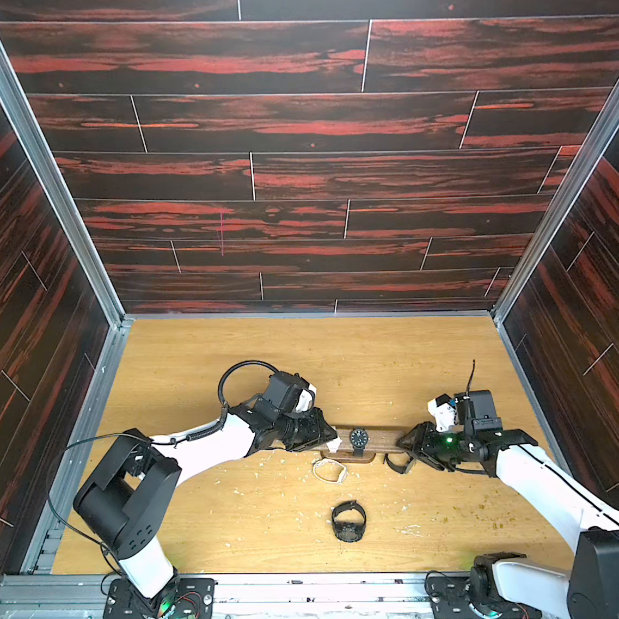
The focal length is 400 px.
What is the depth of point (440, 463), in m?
0.78
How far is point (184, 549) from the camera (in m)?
0.82
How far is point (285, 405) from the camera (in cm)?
71.8
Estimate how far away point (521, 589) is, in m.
0.59
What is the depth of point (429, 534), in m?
0.83
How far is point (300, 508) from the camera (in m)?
0.87
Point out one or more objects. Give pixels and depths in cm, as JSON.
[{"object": "white watch under stand", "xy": [343, 476], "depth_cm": 88.0}, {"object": "left black cable", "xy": [236, 363], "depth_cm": 86.5}, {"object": "black watch by stand", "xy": [386, 459], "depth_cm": 92.4}]
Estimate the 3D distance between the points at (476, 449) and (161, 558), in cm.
52.0
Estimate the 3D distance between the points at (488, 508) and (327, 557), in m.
0.37
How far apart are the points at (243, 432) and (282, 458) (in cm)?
34.1
